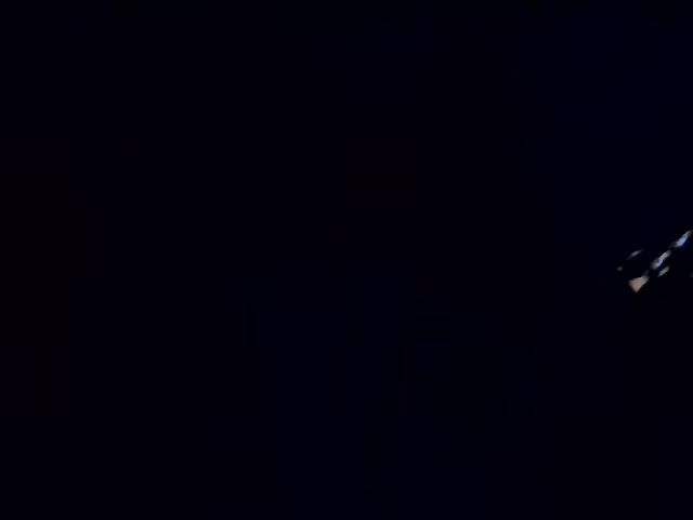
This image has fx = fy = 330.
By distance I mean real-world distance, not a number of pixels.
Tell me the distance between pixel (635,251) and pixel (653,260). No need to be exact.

approximately 3 millimetres

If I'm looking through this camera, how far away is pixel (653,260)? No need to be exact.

approximately 53 millimetres

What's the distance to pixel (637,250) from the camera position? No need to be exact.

approximately 54 millimetres

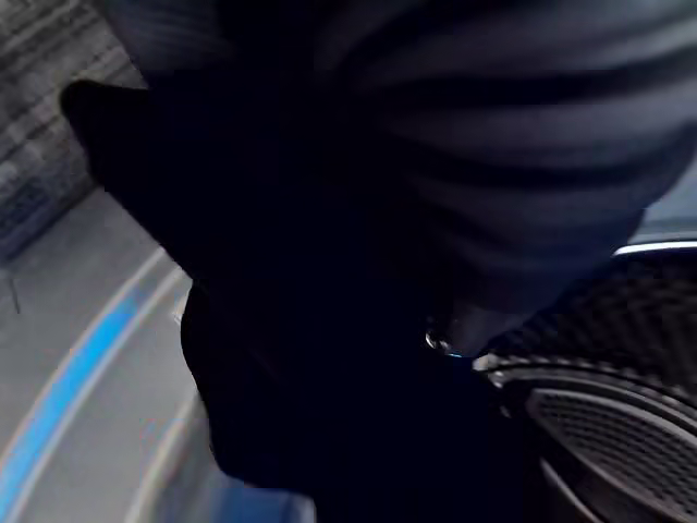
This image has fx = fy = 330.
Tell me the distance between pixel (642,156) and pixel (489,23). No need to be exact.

approximately 45 millimetres

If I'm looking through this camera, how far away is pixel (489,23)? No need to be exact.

approximately 56 millimetres

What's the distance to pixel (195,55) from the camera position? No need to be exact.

approximately 74 millimetres

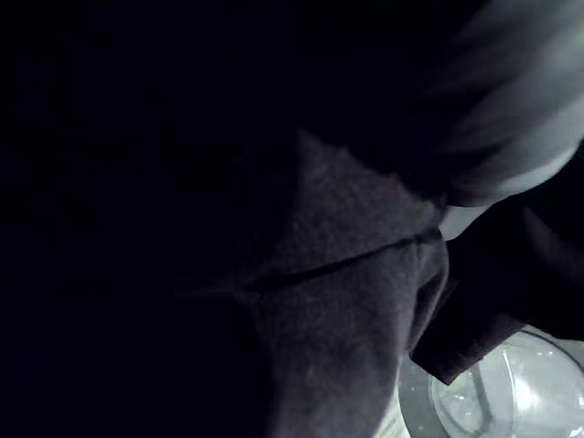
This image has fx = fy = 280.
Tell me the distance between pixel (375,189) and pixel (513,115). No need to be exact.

approximately 30 millimetres

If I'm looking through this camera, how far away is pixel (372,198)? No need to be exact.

approximately 62 millimetres

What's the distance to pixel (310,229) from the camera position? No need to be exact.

approximately 60 millimetres

